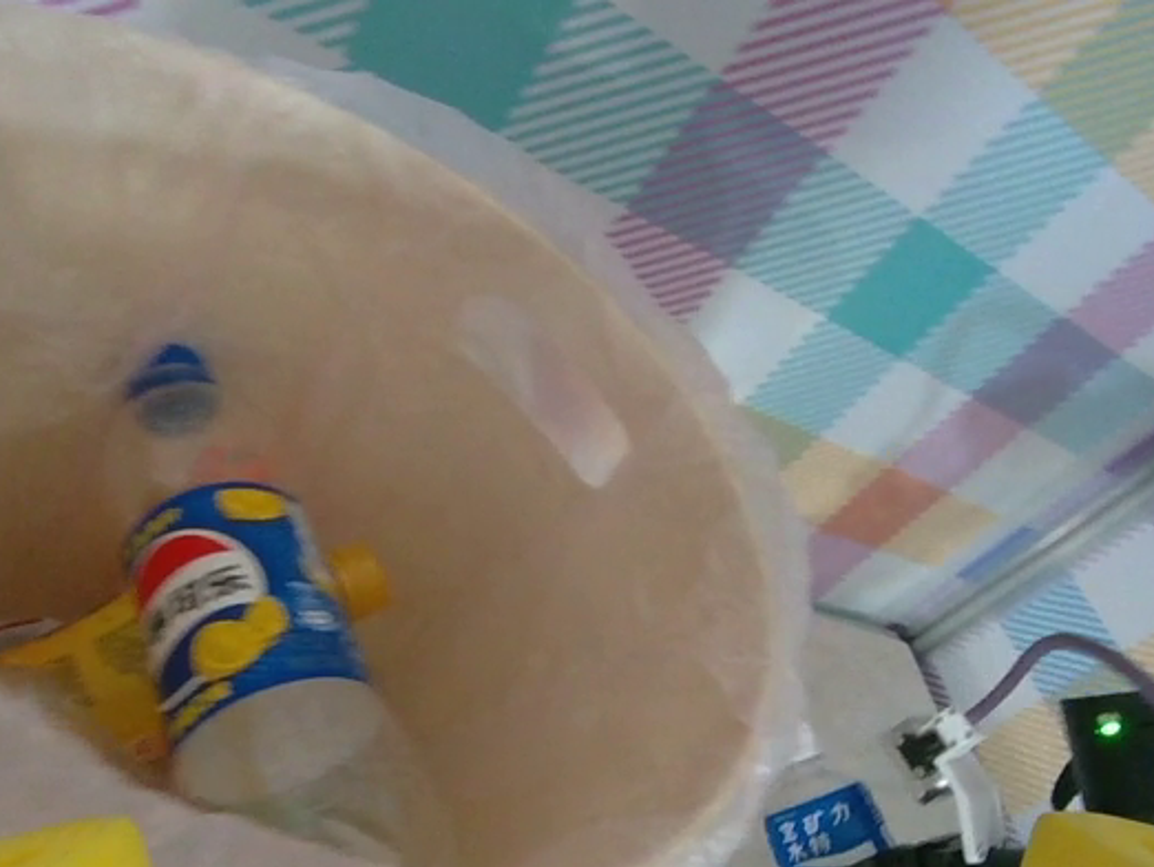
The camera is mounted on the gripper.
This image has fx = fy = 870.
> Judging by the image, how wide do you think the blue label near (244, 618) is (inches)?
2.0
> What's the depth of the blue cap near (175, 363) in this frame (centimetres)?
32.1
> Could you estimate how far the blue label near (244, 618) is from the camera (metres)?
0.234
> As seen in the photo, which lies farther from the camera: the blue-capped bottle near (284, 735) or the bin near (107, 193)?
bin
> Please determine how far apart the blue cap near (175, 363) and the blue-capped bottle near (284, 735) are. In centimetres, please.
17.1
